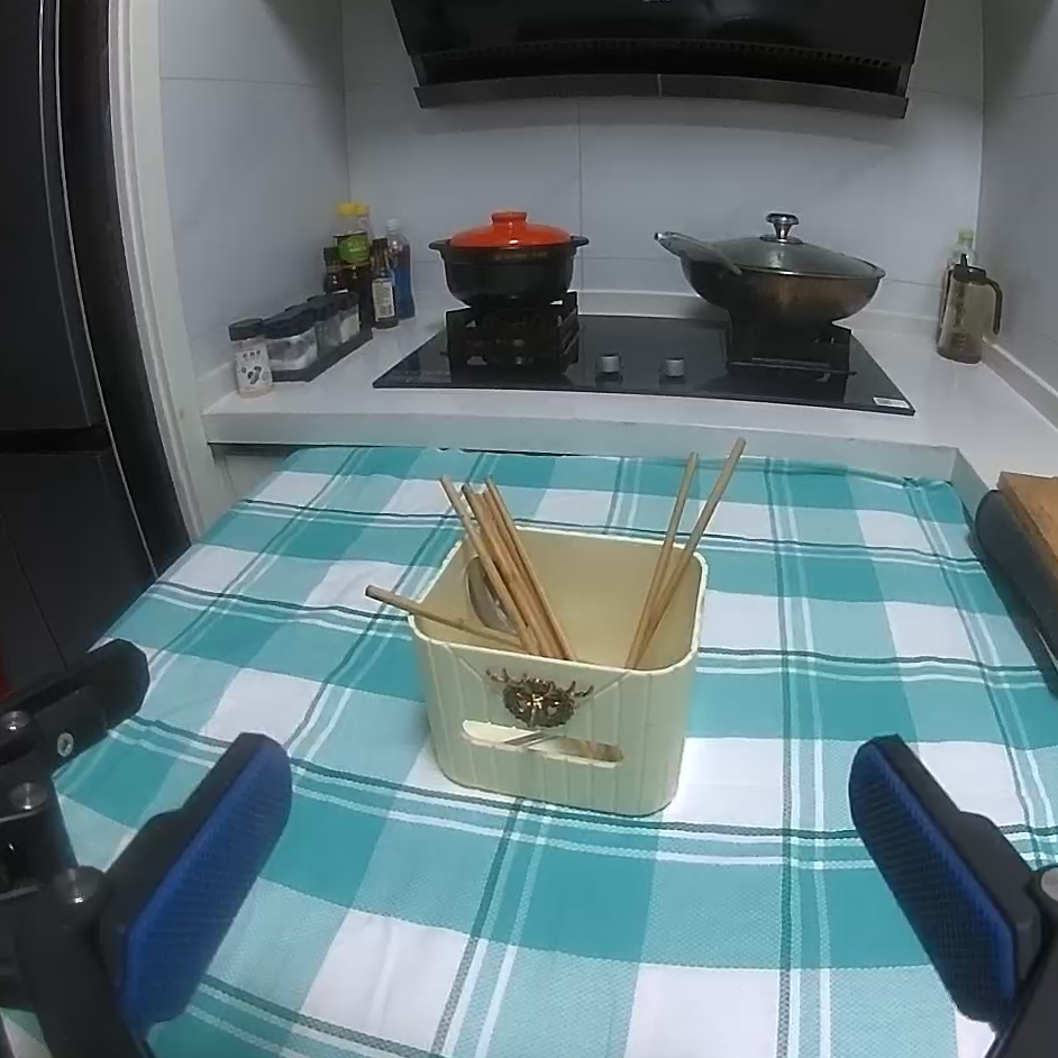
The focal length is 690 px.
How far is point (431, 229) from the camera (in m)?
1.264
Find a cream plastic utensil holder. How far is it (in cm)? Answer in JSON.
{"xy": [612, 722], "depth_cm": 35.8}
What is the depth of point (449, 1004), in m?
0.290
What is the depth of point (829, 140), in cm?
104.5
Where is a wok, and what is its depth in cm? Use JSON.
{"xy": [768, 282], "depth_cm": 85.2}
